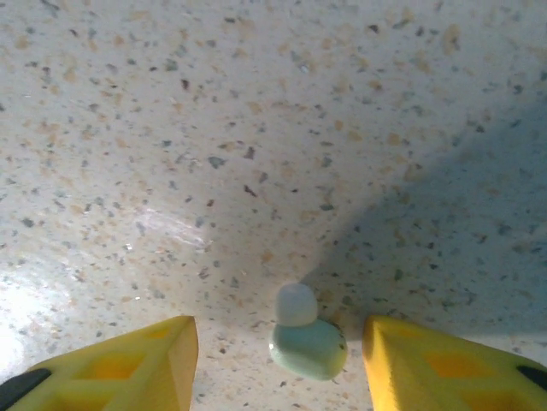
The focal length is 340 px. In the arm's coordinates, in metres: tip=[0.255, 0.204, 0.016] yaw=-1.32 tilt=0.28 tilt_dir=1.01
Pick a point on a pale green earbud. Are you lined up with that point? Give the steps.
Pale green earbud: at (307, 347)
Going straight down, the gripper lands at: (281, 328)
Offset right in the image ≈ 0.007 m
Offset up in the image ≈ -0.004 m
Image right, in the arm's axes = (cos(yaw), sin(yaw)) = (cos(-1.32), sin(-1.32)) = (0.248, -0.969)
Image up, in the arm's axes = (-sin(yaw), cos(yaw)) = (0.969, 0.248)
Move = offset right × image right + offset up × image up = 0.007 × (0.248, -0.969) + (-0.004) × (0.969, 0.248) = (-0.002, -0.008) m
Goal = tip + move = (0.255, 0.204) + (-0.002, -0.008) = (0.253, 0.196) m
Distance to move = √((-0.002)² + (-0.008)²) = 0.008 m
Lined up (within 0.02 m)? 0.008 < 0.02, so yes
